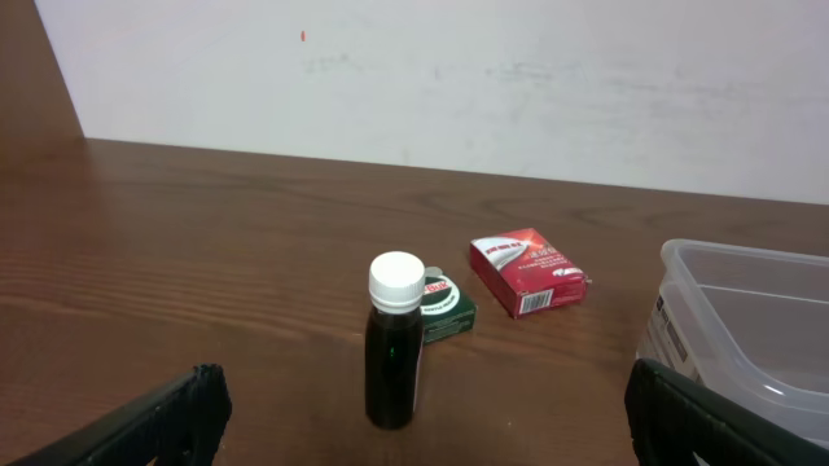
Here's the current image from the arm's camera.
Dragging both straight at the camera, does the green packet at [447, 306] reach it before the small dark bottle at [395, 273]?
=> No
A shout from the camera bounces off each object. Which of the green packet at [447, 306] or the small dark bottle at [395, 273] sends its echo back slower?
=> The green packet
